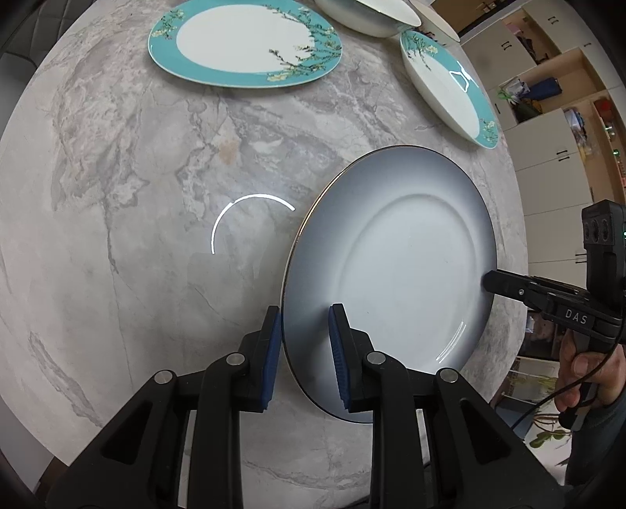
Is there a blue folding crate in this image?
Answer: No.
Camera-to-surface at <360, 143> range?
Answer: It's about 0.205 m away.
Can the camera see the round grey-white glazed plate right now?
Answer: Yes.
